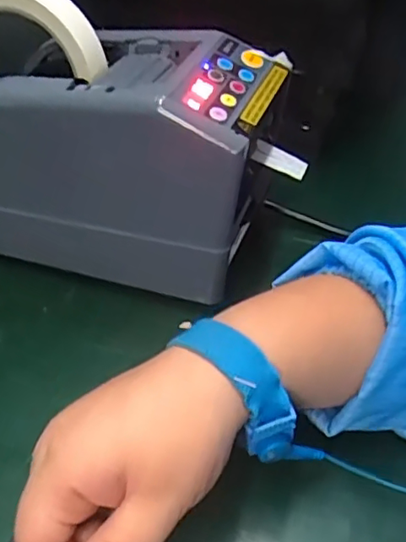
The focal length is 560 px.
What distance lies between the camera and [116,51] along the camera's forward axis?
363 millimetres

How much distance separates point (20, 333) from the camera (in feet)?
1.167

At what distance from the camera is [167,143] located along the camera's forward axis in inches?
11.87

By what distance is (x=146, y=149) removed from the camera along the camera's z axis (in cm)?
30.7

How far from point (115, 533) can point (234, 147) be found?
0.188m

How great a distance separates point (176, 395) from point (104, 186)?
0.515ft

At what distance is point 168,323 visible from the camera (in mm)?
358

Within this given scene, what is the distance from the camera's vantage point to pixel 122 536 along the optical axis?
0.647 ft

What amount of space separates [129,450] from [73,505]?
0.029m

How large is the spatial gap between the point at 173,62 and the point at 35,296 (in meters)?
0.175

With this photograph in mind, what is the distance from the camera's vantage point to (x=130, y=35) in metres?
0.370

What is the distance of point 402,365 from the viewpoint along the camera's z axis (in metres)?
0.249

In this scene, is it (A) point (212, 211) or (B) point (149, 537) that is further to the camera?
(A) point (212, 211)

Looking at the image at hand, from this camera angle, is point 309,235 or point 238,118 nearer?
point 238,118

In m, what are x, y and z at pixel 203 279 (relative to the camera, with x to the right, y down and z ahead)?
(0.000, 0.005, 0.346)

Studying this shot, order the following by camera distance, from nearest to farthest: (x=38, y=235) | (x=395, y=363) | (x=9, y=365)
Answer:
1. (x=395, y=363)
2. (x=9, y=365)
3. (x=38, y=235)

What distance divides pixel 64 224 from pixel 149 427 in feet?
0.622

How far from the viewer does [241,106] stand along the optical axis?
310 millimetres

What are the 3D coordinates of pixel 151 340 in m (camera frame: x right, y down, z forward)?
(-0.032, 0.044, 0.350)

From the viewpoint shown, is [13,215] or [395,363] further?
[13,215]

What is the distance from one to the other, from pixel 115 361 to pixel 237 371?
5.32 inches

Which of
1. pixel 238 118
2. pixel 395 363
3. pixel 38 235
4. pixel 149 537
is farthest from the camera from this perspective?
pixel 38 235

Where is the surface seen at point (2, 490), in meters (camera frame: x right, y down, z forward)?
(-0.100, 0.109, 0.271)
